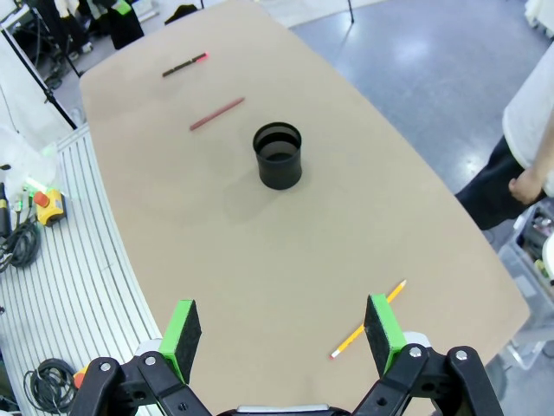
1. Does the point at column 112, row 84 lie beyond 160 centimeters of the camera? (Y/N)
N
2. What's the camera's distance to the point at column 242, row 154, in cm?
roughly 62.5 centimeters
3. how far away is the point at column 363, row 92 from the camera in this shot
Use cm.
roughly 187.6 centimeters
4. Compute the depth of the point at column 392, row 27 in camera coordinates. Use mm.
roughly 2151 millimeters
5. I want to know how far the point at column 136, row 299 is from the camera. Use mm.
roughly 664 millimeters
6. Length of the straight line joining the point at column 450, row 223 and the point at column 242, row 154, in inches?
roughly 17.0 inches
